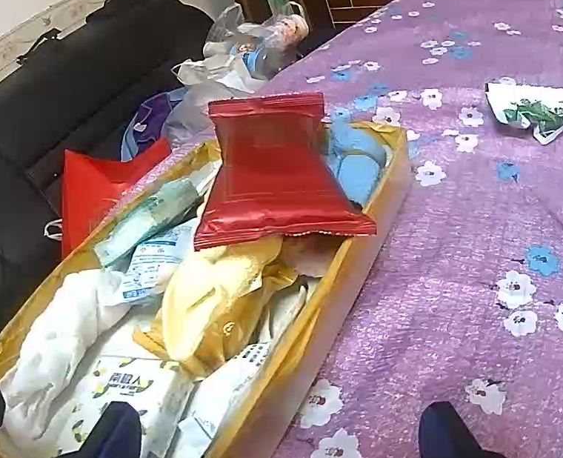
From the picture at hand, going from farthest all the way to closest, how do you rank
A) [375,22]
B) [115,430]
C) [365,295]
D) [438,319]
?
[375,22] → [365,295] → [438,319] → [115,430]

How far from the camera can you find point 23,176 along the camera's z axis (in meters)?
1.007

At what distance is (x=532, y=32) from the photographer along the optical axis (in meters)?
0.498

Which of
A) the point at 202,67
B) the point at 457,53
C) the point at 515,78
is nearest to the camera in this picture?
the point at 515,78

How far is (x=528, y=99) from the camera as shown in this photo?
32.2 cm

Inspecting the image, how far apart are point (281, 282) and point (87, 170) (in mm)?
752

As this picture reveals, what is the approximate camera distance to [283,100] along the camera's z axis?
1.054 feet

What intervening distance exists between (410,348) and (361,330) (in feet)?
0.092

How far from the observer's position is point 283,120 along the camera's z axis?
0.956 ft

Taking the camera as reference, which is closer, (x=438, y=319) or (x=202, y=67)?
(x=438, y=319)

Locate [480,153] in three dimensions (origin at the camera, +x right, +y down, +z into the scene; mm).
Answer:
(149, -60, 317)

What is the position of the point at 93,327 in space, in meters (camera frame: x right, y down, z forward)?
(-0.115, 0.058, 0.256)

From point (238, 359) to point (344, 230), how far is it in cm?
7.7

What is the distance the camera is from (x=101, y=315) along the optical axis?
26.0 cm

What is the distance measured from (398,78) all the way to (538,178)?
0.748 feet

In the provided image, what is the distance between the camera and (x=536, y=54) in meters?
0.440

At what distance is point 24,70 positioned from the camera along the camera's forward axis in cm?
110.1

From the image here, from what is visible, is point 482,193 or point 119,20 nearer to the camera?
point 482,193

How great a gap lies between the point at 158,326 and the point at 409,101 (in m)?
0.273

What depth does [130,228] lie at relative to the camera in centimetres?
26.5

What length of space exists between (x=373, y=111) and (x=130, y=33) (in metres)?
1.148

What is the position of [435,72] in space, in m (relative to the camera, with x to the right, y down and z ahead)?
(0.165, -0.174, 0.457)

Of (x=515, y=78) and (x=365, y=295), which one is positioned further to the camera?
(x=515, y=78)
